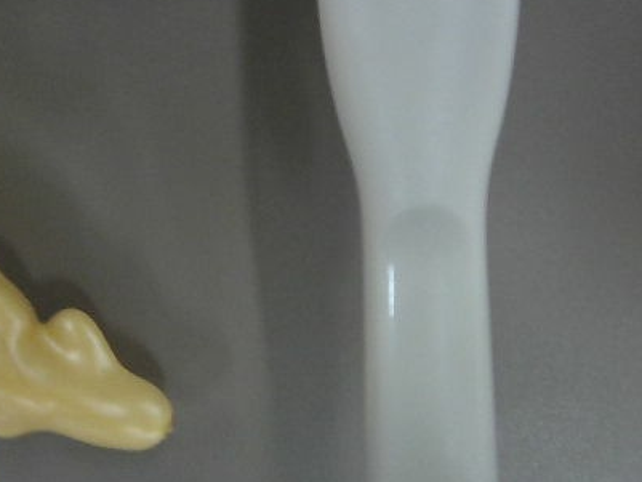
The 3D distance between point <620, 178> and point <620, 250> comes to 0.024 meters.
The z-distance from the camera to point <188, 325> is 0.243 meters.
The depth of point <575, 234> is 0.235 meters.
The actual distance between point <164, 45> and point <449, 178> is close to 0.124 meters.
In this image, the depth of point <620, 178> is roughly 0.230 meters.
